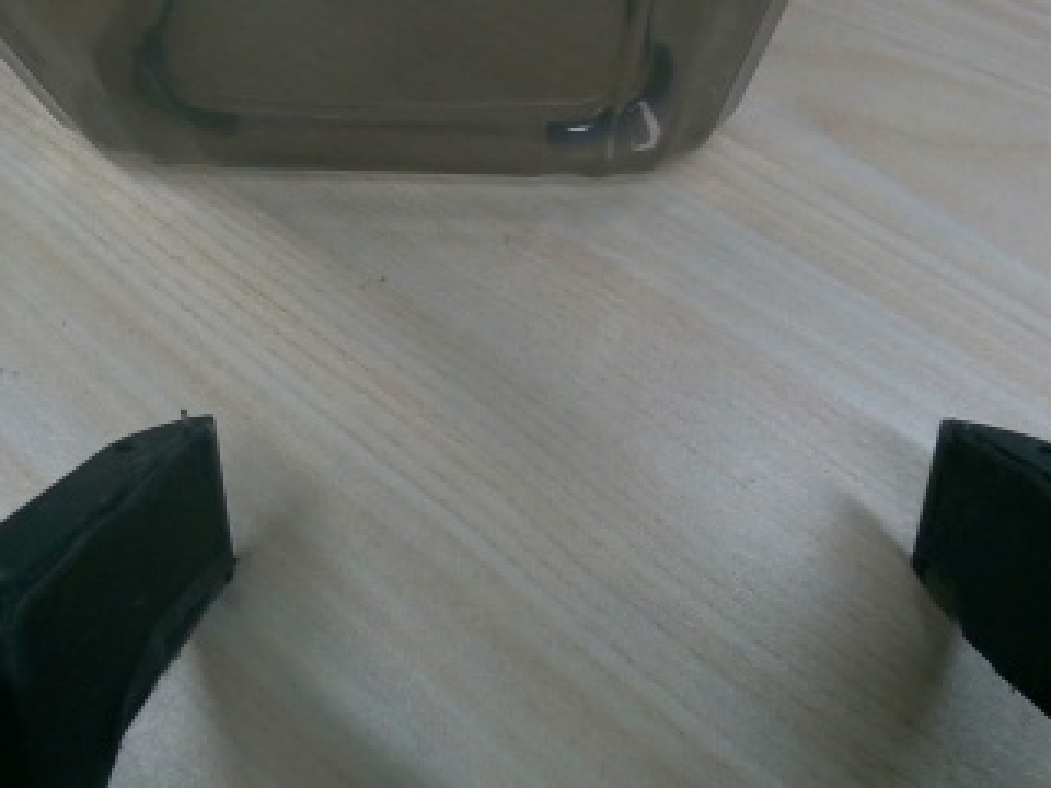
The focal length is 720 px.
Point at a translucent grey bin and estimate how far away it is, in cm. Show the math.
Location: (445, 87)
Opposite edges: (34, 87), (743, 87)
Size in pixels = 743 − 34 = 709 px
Physical size ≈ 13.9 cm
Distance from the camera = focal length × physical size ÷ size in pixels = 720 × 13.9 ÷ 709 = 14.1 cm
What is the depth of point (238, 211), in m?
0.13
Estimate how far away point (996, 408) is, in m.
0.11
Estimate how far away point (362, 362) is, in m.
0.11
